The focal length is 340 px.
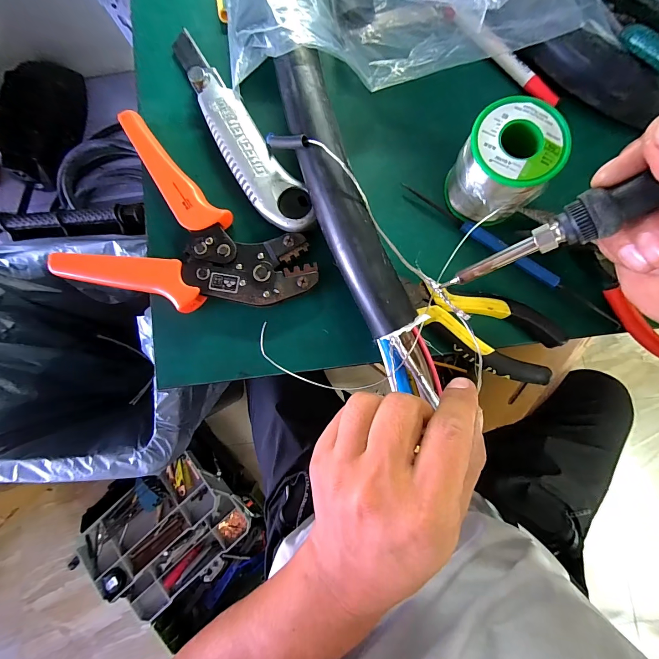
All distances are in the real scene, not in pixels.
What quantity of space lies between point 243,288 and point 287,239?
0.046 m

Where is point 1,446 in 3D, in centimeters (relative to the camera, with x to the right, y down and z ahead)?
(-57.1, 20.3, 58.6)

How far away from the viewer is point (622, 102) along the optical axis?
0.734 ft

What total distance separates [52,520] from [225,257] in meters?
1.328

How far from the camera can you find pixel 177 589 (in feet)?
2.900

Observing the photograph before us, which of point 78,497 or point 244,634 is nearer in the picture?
point 244,634

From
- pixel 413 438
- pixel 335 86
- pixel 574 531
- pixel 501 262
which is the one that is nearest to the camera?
pixel 413 438

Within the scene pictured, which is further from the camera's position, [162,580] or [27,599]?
[27,599]

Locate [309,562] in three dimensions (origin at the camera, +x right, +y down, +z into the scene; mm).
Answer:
(-12, 133, 192)

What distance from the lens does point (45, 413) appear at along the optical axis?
671 mm

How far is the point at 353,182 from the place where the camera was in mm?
202

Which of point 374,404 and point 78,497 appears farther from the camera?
point 78,497

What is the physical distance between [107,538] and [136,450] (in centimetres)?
55.1

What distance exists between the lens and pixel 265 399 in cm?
53.2

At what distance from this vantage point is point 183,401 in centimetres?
55.7

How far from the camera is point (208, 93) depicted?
0.247m

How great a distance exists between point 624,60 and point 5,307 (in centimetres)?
89.2

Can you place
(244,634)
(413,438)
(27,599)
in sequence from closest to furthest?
1. (413,438)
2. (244,634)
3. (27,599)

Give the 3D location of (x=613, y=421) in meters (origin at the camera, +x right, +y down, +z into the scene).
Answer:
(0.423, 0.137, 0.502)

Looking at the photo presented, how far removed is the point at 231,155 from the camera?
23.8 centimetres

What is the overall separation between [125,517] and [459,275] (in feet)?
3.425

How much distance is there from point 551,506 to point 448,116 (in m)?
0.464

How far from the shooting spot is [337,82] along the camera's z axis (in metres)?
0.268
